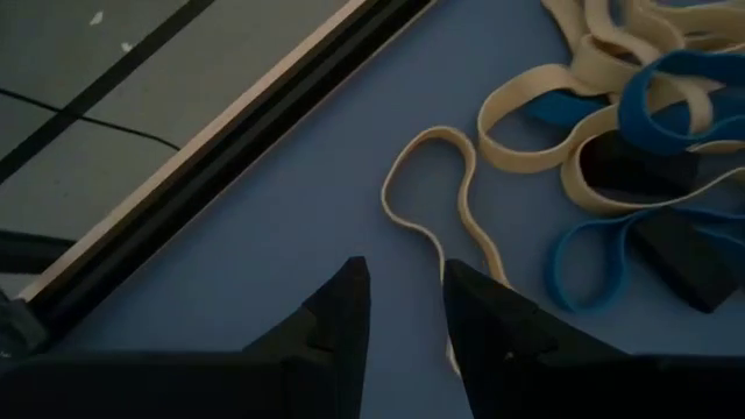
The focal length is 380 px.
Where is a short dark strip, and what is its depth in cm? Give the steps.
Position in the image: (63, 303)
Opposite edges: (217, 141), (242, 169)
Size in pixels = sqrt((242 - 217)^2 + (169 - 141)^2) = 38 px
Real size: about 2.2 cm
Depth = focal length * real size / size in pixels = 380 * 2.2 / 38 = 22.0 cm
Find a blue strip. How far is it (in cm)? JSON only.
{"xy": [704, 217], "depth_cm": 19.4}
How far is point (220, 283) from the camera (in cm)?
22.2
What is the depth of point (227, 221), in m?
0.230
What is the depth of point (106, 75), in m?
1.173
